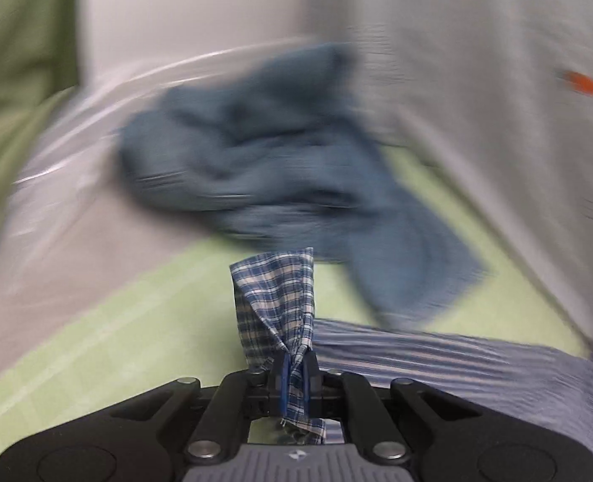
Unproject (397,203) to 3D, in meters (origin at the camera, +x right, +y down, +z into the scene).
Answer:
(0.124, -0.049, 0.374)

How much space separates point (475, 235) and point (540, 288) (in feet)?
0.511

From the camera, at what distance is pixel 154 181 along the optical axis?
0.835 ft

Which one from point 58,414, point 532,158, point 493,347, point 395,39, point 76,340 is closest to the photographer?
point 58,414

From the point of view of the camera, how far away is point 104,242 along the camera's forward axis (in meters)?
0.252

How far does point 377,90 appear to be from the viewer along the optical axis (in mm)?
469

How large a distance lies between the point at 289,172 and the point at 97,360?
0.723 ft

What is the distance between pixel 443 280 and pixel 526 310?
0.177 meters

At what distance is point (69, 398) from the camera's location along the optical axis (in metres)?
0.163

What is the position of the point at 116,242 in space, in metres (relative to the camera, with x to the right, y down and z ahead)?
(-0.166, -0.003, 0.256)

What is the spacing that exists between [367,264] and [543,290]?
35.7 centimetres

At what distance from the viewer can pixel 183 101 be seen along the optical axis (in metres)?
0.296

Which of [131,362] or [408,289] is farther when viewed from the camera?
[408,289]

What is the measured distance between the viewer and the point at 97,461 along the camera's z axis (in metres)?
0.042

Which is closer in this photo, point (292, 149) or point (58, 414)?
point (58, 414)

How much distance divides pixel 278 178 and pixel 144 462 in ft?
0.796

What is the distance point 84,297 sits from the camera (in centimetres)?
21.5

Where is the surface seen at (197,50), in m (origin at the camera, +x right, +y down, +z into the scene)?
(-0.143, -0.286, 0.384)

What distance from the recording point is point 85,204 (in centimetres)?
26.5

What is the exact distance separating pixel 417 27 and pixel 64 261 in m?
0.542

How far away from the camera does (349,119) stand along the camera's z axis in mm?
336

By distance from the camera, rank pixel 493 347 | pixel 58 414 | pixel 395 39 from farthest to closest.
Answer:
pixel 395 39 > pixel 493 347 > pixel 58 414
